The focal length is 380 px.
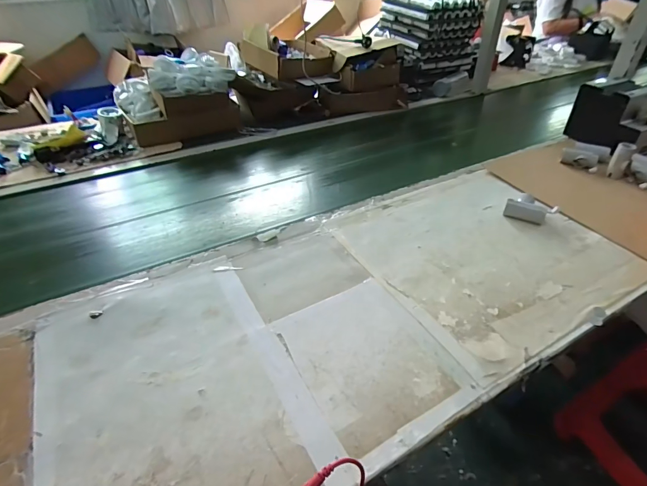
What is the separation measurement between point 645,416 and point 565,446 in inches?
9.60

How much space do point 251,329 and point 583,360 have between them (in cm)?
112.7

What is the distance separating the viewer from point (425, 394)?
1.545 ft

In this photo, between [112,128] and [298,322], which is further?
[112,128]

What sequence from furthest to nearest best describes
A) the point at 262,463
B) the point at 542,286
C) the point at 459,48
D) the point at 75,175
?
the point at 459,48, the point at 75,175, the point at 542,286, the point at 262,463

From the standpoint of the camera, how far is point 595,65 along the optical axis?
5.738 ft

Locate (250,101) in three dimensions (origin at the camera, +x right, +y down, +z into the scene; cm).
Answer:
(-22.7, -44.1, 118.6)

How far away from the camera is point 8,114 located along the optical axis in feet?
6.761

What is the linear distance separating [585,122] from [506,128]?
938 millimetres

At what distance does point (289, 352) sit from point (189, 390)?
133 mm

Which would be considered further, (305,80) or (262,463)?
(305,80)

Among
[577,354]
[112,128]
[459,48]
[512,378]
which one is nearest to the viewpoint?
[512,378]

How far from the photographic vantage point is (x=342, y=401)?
18.26 inches

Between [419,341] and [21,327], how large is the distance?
0.571 m

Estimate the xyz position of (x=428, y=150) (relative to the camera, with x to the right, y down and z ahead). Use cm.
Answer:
(41.9, -37.0, 152.3)

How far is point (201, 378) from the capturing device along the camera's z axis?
49.3 centimetres

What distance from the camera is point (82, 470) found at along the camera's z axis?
40.4cm

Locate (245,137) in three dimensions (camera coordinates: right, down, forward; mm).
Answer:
(-232, -313, 1124)

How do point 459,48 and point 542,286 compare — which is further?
point 459,48

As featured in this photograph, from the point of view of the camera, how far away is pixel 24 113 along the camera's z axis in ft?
7.312

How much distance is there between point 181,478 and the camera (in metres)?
0.398

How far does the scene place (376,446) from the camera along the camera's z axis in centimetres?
42.1

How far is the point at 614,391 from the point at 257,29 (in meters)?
1.455
